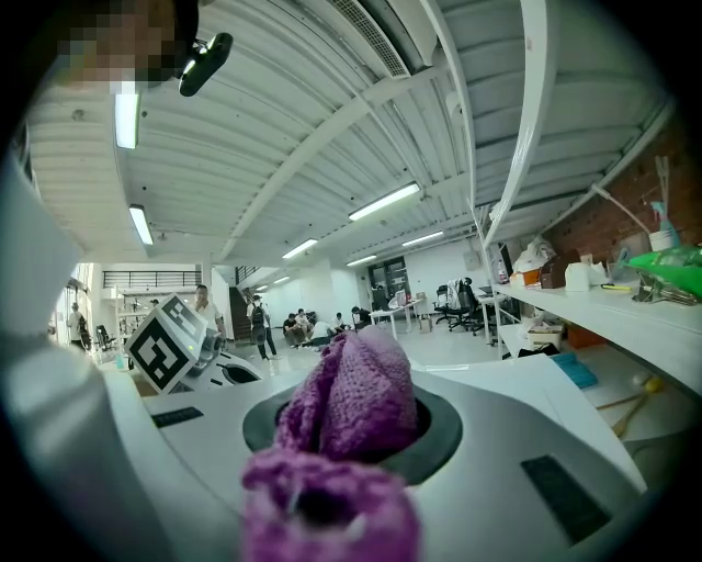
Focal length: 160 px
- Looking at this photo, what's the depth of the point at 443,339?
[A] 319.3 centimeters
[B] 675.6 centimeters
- A
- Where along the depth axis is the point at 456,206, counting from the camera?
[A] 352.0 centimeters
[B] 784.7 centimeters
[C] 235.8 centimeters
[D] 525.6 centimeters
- A
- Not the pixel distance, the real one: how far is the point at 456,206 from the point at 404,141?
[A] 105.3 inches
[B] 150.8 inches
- A
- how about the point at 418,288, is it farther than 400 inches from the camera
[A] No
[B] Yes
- A
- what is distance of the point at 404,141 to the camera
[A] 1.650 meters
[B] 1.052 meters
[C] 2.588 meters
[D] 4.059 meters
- A
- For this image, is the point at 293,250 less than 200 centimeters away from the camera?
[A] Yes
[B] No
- B
